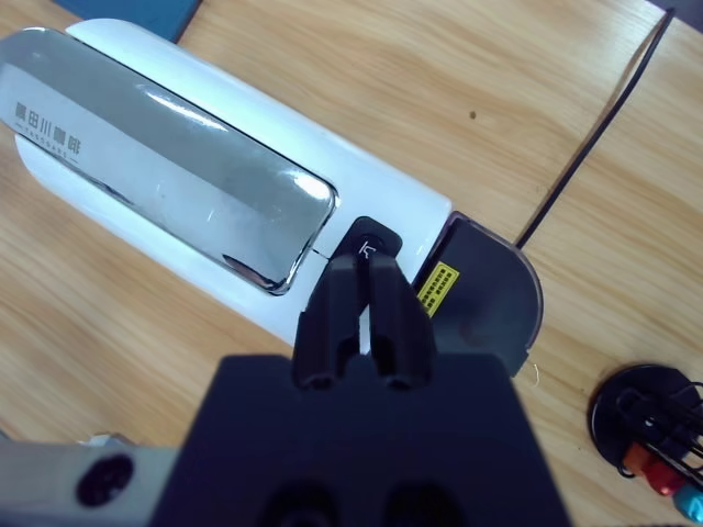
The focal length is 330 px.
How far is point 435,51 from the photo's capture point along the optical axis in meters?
0.328

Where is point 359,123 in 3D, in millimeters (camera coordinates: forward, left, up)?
(339, 1, 162)

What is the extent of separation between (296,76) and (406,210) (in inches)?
11.79

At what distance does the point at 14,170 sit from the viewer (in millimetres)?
383

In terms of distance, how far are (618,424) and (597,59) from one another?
0.357m

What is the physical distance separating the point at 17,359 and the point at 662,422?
71.9cm

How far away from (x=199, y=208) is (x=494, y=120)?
0.308 meters

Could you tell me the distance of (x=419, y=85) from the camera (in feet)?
1.087

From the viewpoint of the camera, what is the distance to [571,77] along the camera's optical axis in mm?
315

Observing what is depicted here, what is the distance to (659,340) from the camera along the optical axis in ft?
1.035

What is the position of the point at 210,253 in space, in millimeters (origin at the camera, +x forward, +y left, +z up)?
(132, 61, 10)

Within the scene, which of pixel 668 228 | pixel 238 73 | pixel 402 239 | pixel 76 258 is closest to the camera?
pixel 402 239

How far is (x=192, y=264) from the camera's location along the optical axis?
0.461 ft

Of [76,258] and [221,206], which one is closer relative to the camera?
[221,206]

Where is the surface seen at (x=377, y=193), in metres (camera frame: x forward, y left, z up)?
(0.128, -0.007, 0.033)

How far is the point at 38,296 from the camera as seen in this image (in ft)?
1.266

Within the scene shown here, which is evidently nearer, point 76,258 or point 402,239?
point 402,239

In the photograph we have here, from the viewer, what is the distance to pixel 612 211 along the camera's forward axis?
31.5 cm

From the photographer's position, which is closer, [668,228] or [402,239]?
[402,239]

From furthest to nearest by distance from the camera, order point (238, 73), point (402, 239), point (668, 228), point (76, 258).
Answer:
point (76, 258)
point (238, 73)
point (668, 228)
point (402, 239)

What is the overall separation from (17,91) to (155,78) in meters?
0.062

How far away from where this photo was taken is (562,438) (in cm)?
32.9

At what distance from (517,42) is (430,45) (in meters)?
0.086
